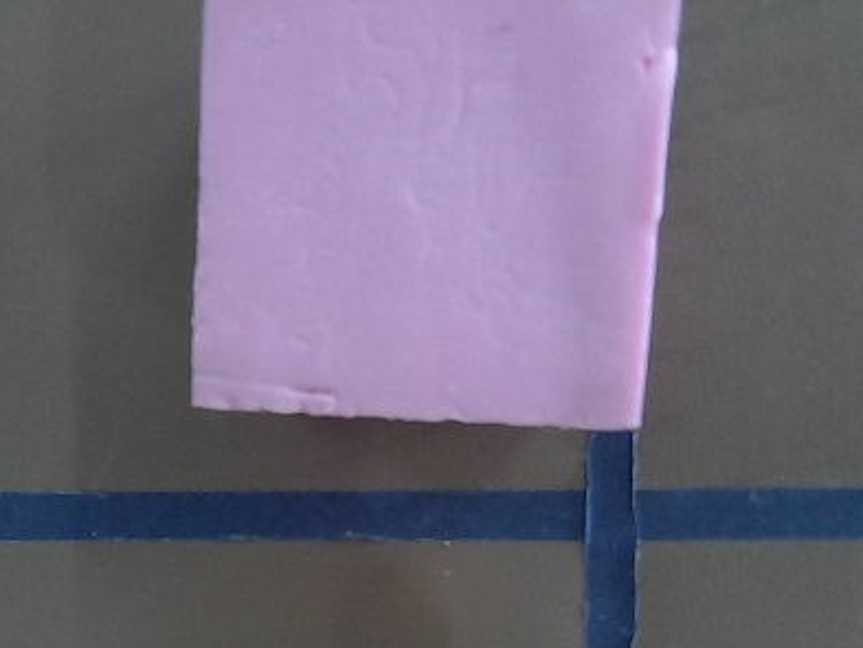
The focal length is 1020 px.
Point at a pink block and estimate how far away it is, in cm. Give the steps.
Location: (438, 108)
Edges: (201, 168), (662, 185)
Span in the image = √((662 - 201)² + (185 - 168)²) = 461 px
Real span ≈ 5.9 cm
Distance from the camera = focal length · real span / span in the image = 1020 · 5.9 / 461 = 13.1 cm
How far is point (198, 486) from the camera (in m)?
0.197
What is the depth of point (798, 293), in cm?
18.6
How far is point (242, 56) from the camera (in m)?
0.132
